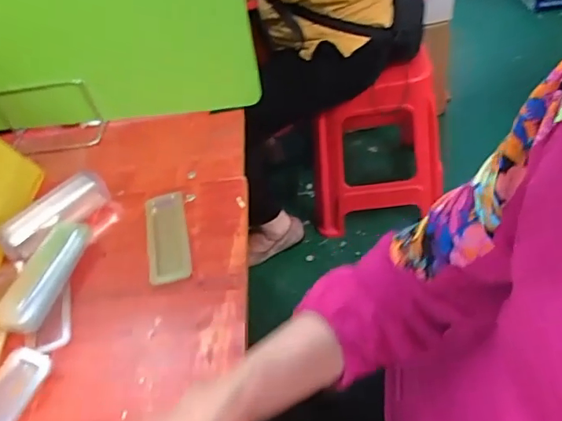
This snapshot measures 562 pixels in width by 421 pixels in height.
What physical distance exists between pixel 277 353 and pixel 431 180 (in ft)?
3.30

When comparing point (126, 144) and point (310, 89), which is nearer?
point (126, 144)

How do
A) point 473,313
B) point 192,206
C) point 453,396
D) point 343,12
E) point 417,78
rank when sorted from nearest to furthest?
point 473,313, point 453,396, point 192,206, point 343,12, point 417,78

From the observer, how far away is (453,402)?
16.80 inches

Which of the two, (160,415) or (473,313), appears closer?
(473,313)

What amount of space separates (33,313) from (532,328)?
0.47 meters

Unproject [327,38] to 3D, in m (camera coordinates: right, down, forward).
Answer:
(0.093, -0.345, 0.979)

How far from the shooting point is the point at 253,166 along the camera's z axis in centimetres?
165.3

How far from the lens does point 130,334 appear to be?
0.51m

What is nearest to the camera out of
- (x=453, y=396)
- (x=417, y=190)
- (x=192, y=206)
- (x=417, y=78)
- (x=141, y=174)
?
(x=453, y=396)

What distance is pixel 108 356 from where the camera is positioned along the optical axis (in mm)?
496

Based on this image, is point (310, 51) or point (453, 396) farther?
point (310, 51)

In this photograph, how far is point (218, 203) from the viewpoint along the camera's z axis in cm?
62.8

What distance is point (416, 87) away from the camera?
1102mm

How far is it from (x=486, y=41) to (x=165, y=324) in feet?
7.19

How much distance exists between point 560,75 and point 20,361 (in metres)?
0.52

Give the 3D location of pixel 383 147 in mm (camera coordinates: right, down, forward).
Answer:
(341, -212, 1636)

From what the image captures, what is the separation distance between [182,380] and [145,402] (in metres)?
0.04

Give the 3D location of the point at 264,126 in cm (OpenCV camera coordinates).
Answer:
(-3.7, -18.8, 109.0)

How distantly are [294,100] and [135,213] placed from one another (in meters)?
0.52

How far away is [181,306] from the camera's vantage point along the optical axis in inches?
20.53

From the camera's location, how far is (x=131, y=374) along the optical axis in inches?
18.82

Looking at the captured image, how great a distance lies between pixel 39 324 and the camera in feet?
1.70
